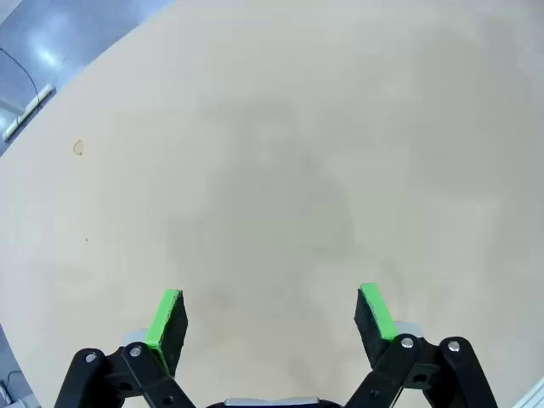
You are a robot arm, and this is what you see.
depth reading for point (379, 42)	26.2 cm
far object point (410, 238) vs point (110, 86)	Point (110, 86)
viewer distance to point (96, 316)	26.7 cm
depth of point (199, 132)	27.3 cm
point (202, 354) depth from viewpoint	25.0 cm
